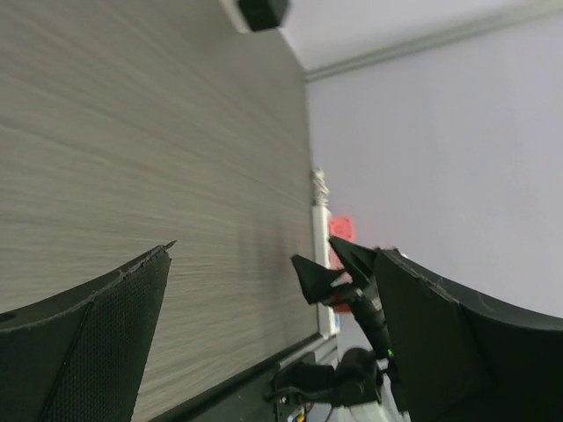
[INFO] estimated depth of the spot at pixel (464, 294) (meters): 0.092
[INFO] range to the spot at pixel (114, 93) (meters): 0.303
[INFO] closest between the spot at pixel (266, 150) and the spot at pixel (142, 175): spot at pixel (142, 175)
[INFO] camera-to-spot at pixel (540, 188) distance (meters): 0.747
